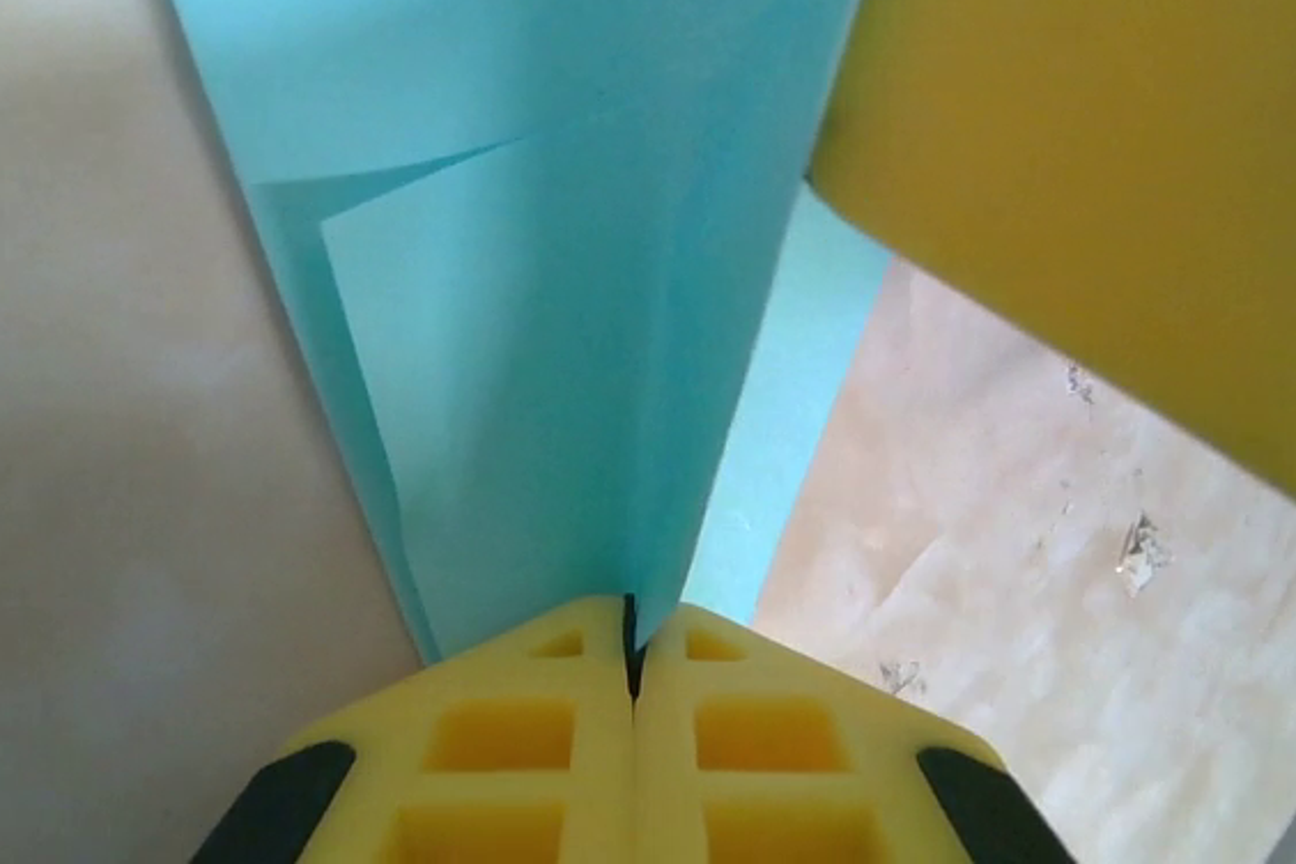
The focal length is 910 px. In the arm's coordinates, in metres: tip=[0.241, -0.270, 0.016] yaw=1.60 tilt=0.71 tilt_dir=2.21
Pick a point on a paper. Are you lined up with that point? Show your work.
Paper: at (552, 106)
Going straight down, the gripper lands at: (614, 636)
Gap right in the image ~ -0.012 m
Gap up in the image ~ 0.054 m
Image right, in the arm's axes = (cos(yaw), sin(yaw)) = (cos(1.60), sin(1.60)) = (-0.029, 1.000)
Image up, in the arm's axes = (-sin(yaw), cos(yaw)) = (-1.000, -0.029)
Move = gap right * image right + gap up * image up = -0.012 * (-0.029, 1.000) + 0.054 * (-1.000, -0.029) = (-0.054, -0.014) m
New position = tip + move = (0.241, -0.270) + (-0.054, -0.014) = (0.187, -0.284) m
Distance to move = sqrt((-0.054)**2 + (-0.014)**2) = 0.056 m
Lined up (within 0.02 m)? 0.056 >= 0.02, so no
